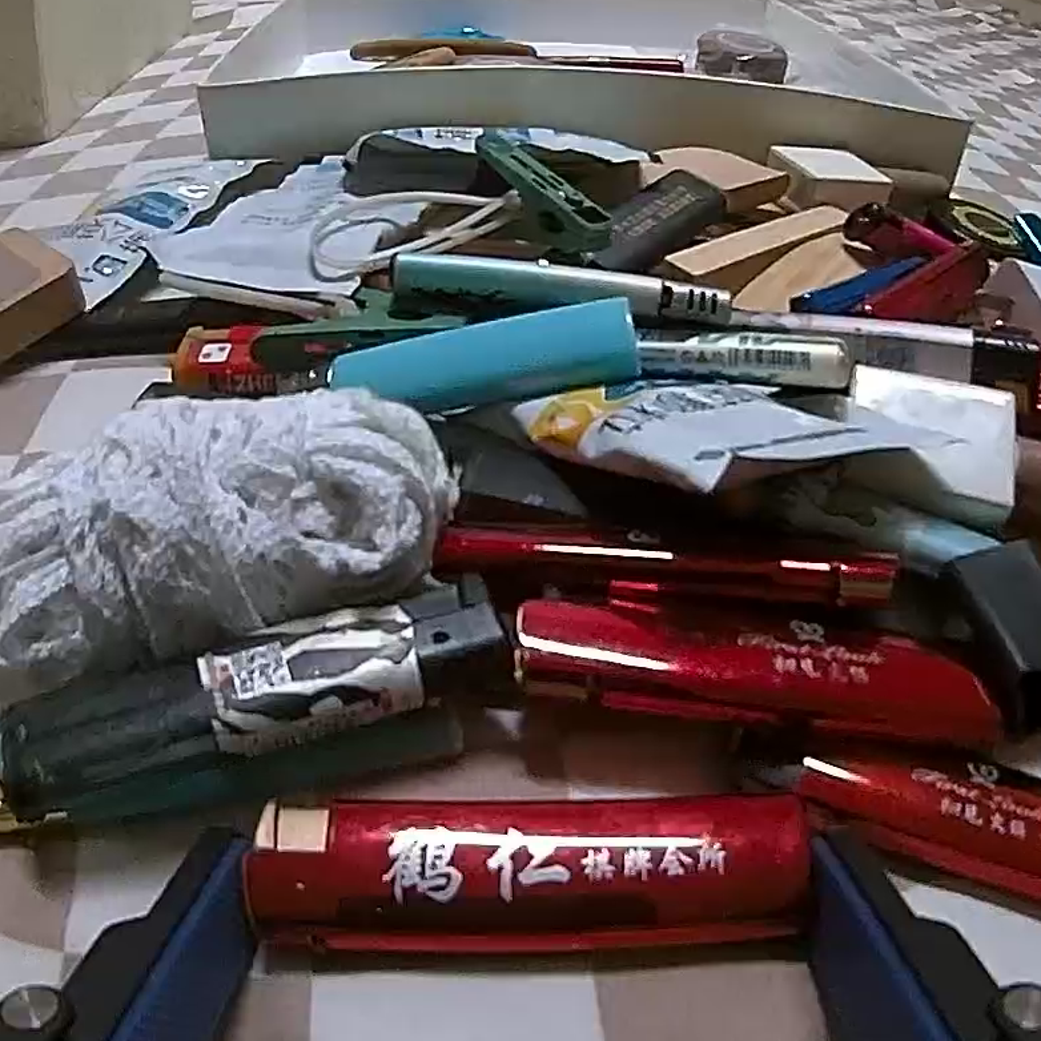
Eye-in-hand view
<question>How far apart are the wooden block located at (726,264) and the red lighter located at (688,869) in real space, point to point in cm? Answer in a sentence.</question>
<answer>The distance of the wooden block located at (726,264) from the red lighter located at (688,869) is about 17.6 centimetres.</answer>
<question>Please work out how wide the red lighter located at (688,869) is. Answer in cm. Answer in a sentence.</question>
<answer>The width of the red lighter located at (688,869) is 2.1 centimetres.</answer>
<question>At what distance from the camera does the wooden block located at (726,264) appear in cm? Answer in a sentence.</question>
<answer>The camera's distance to the wooden block located at (726,264) comes out to 21.1 centimetres.</answer>
